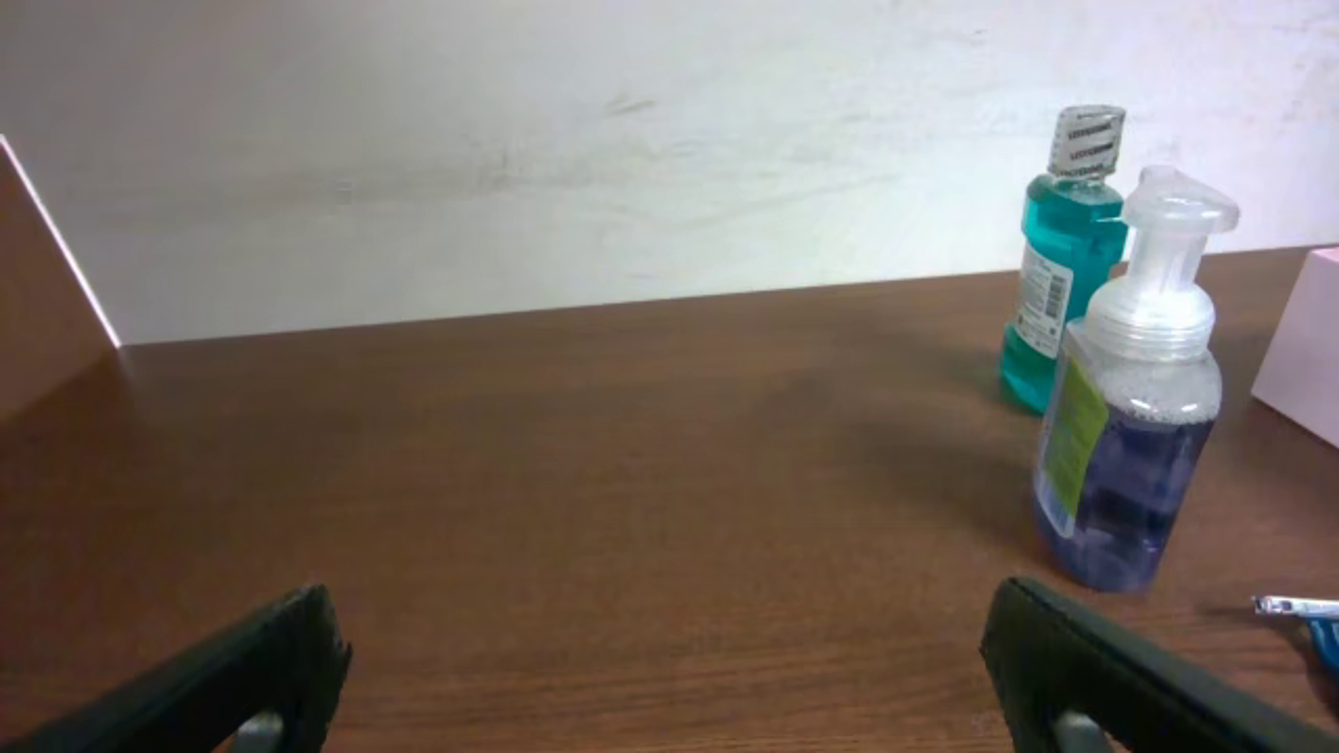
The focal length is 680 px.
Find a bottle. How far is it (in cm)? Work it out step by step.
Position in the image: (1137, 398)
Edges: (1092, 585), (1187, 176)
Span in the image = √((1187 - 1092)² + (585 - 176)²) = 420 px
Actual span ≈ 17.8 cm
Depth = focal length · actual span / span in the image = 680 · 17.8 / 420 = 28.8 cm
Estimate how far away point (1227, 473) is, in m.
0.362
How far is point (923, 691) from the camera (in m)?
0.268
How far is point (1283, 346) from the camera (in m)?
0.396
